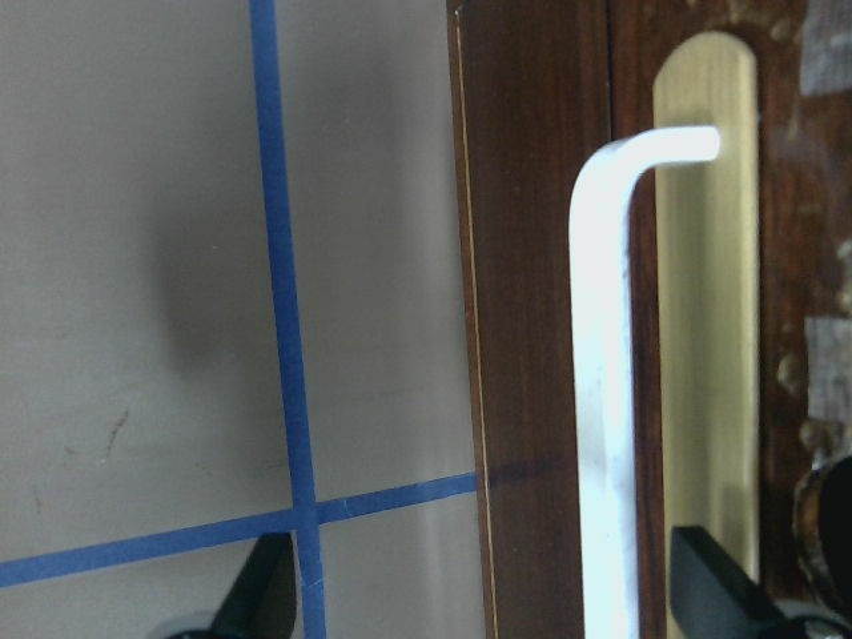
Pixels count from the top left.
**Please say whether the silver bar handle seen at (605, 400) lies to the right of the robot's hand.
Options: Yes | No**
Yes

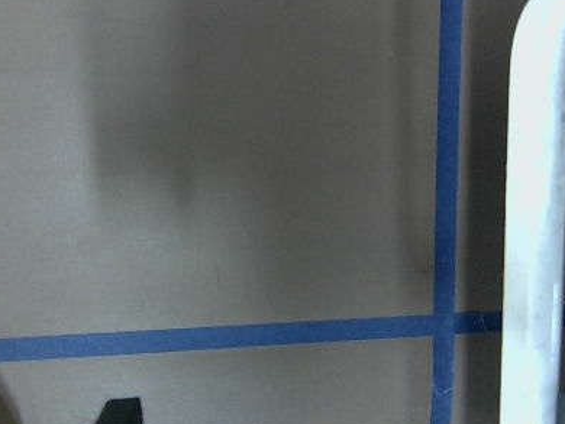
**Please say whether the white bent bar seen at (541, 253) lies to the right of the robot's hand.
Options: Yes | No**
Yes

